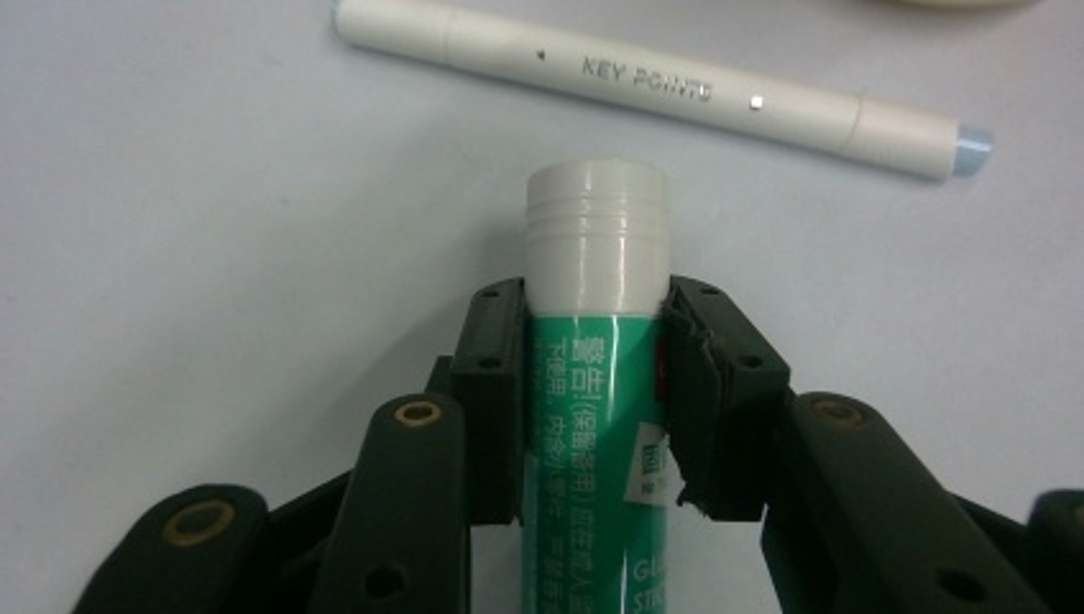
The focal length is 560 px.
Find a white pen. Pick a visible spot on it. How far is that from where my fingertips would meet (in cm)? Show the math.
Where the fingertips would meet: at (589, 345), depth ≈ 11.4 cm
White pen: at (870, 131), depth ≈ 11.6 cm
Forward = object depth - fingertip depth = 11.6 - 11.4 = 0.2 cm
Right of the fingertips ≈ 6.0 cm
Down from the fingertips ≈ -4.5 cm
Straight-line distance = √(forward² + right² + down²) = √(0.2² + 6.0² + (-4.5)²) = 7.5 cm
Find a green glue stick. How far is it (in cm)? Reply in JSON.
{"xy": [596, 277], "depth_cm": 8.4}
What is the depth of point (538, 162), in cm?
13.0
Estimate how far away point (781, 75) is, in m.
0.130
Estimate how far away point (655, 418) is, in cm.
8.6
